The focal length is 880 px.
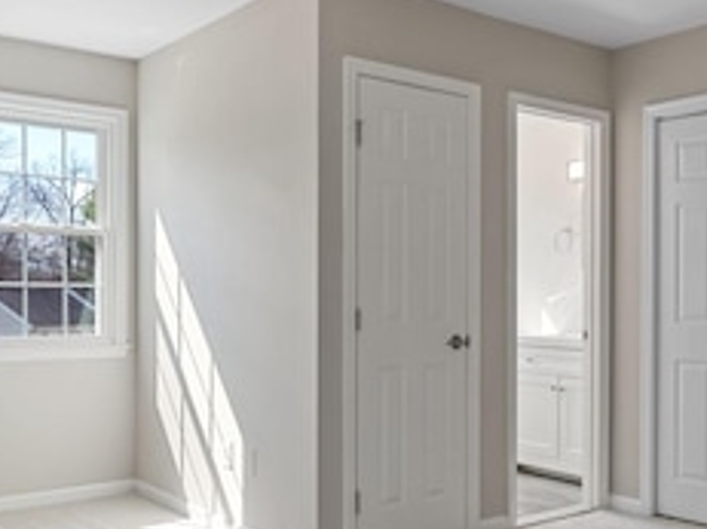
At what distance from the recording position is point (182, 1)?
15.0 feet

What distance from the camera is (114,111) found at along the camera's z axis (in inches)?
223

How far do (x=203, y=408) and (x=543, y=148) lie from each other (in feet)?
10.6

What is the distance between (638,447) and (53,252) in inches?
142

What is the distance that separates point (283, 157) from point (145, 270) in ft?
5.67

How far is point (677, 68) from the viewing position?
15.2 ft

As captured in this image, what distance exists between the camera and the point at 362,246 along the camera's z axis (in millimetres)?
4058

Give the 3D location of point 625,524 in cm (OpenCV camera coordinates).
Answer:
(148, 140, 453)

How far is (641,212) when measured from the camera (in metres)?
4.78

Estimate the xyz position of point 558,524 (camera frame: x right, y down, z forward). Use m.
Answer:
(1.12, 1.40, 4.58)

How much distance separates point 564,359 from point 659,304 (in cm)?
100

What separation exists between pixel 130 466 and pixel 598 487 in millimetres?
2864

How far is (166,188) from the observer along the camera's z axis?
5.31m

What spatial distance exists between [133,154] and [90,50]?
648 mm

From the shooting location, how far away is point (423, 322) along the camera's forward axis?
13.8 ft

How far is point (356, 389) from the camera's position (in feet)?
13.1

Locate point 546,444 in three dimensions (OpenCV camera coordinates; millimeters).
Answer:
(1300, 1203, 5677)

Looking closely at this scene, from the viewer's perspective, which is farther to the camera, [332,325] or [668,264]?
[668,264]

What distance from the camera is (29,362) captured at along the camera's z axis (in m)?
5.33
